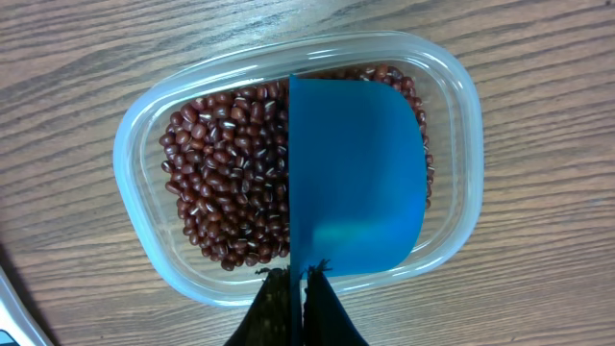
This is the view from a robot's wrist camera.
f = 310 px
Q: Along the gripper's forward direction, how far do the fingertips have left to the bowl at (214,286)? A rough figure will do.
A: 5 cm.
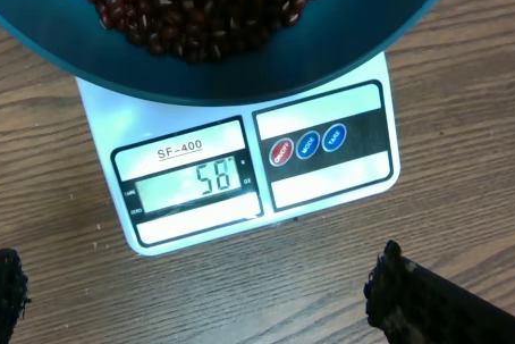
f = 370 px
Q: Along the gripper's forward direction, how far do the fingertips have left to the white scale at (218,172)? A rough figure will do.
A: 9 cm.
